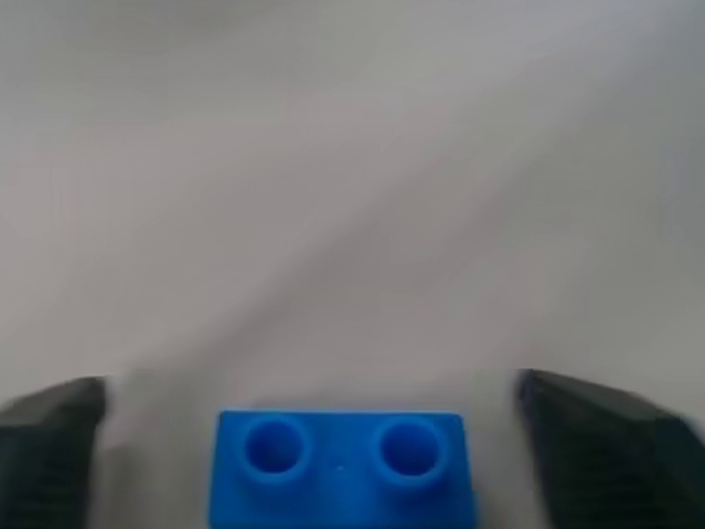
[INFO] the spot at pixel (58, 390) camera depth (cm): 8.8
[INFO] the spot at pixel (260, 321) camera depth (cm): 11.3
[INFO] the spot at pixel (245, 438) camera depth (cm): 8.7
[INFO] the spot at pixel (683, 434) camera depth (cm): 7.5
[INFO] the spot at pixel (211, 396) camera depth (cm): 10.4
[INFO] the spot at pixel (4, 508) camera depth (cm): 6.1
